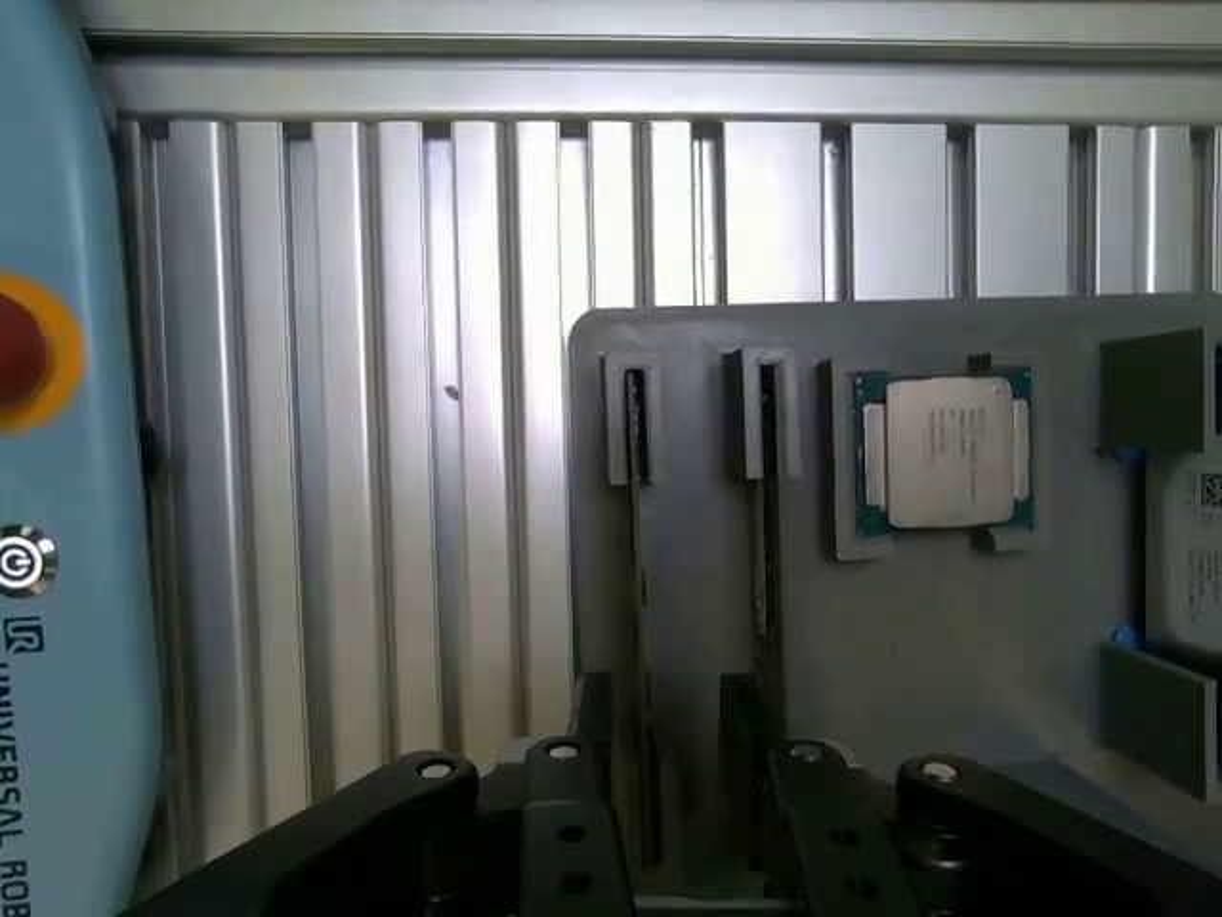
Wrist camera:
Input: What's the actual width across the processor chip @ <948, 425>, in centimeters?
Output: Around 3.8 centimeters.
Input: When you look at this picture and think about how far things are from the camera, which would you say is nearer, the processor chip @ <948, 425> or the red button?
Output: The red button.
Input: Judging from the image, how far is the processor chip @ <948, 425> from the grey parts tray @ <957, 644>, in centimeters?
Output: Around 6.9 centimeters.
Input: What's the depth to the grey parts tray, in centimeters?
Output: Around 22.9 centimeters.
